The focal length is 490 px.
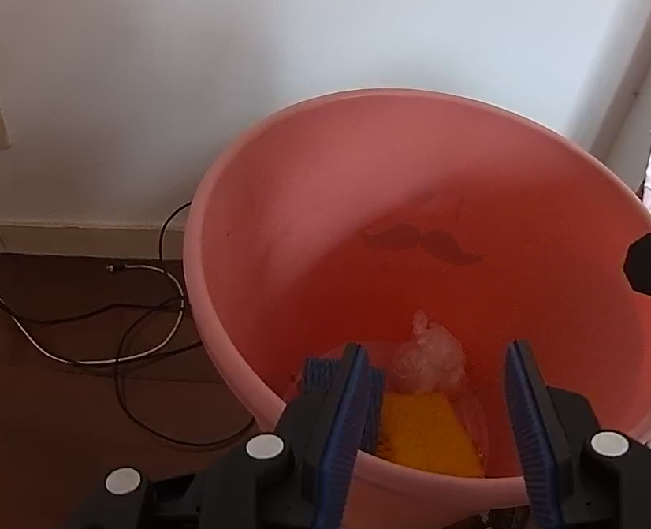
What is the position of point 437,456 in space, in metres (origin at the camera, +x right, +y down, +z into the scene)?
(0.066, 0.124, 0.289)

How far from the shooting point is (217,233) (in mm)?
203

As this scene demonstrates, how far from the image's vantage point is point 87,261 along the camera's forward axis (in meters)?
0.821

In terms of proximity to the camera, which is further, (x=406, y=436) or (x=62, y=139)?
(x=62, y=139)

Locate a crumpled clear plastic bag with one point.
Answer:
(433, 362)

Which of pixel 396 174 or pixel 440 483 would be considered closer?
pixel 440 483

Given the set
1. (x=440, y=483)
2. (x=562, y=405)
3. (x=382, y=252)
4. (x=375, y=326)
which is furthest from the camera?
(x=375, y=326)

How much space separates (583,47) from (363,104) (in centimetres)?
49.1

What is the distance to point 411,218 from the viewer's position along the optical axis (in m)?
0.324

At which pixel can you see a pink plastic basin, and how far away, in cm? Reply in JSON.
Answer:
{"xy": [303, 212], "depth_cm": 28.5}

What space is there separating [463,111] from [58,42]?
576mm

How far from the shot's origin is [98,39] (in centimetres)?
54.9

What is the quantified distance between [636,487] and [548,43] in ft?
2.126

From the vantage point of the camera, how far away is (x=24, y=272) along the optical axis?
2.590ft

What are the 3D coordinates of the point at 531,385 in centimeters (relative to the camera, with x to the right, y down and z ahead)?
(4.3, 2.6, 9.4)

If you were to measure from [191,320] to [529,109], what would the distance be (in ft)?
2.014

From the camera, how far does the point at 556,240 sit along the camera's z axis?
0.886ft

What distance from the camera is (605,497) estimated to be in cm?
6.3

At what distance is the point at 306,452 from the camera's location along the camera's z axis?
8.5cm
